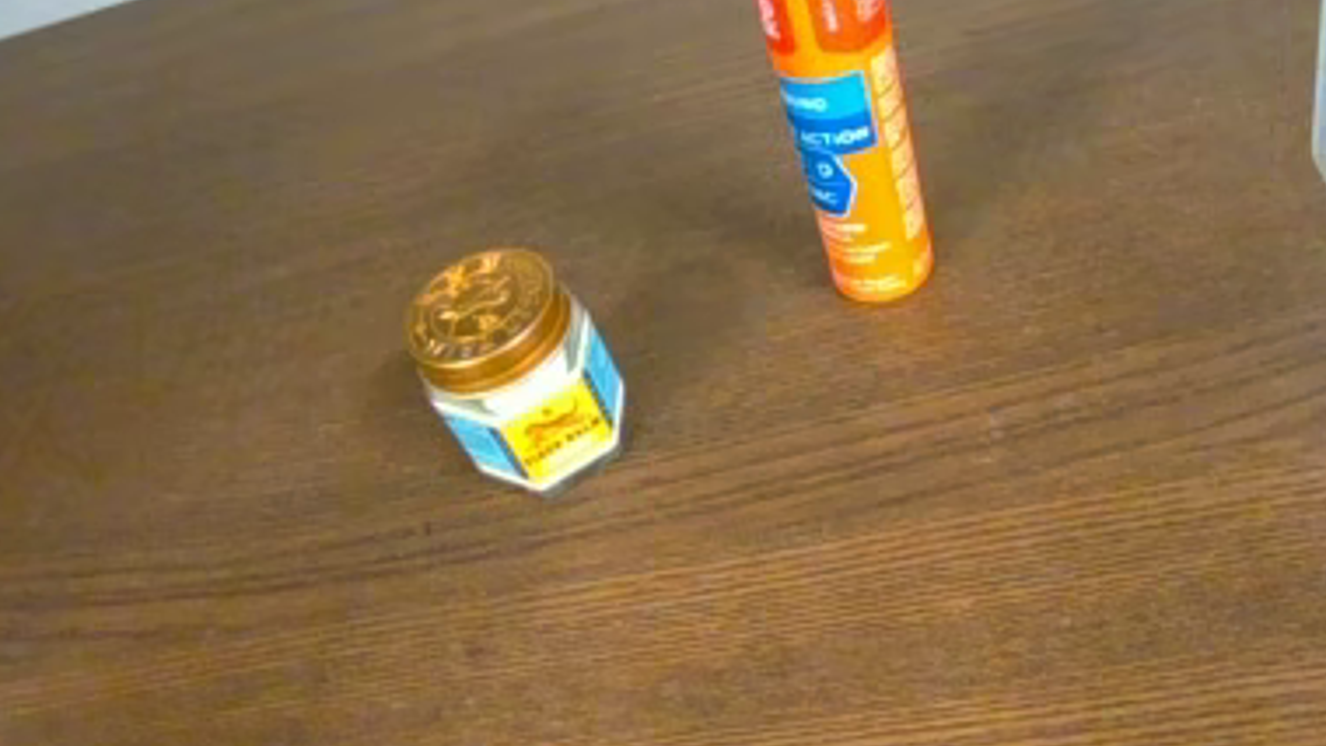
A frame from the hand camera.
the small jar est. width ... 42 millimetres.
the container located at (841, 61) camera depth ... 251 millimetres.
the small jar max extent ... 59 millimetres.
